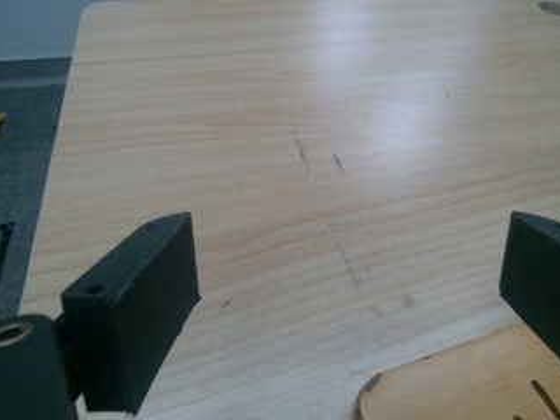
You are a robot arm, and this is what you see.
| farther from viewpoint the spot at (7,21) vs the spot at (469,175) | spot at (7,21) |
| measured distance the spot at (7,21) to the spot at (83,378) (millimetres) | 1639 |
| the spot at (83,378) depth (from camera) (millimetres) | 66 |
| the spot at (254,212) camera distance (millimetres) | 210 |
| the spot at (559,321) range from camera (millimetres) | 73 |
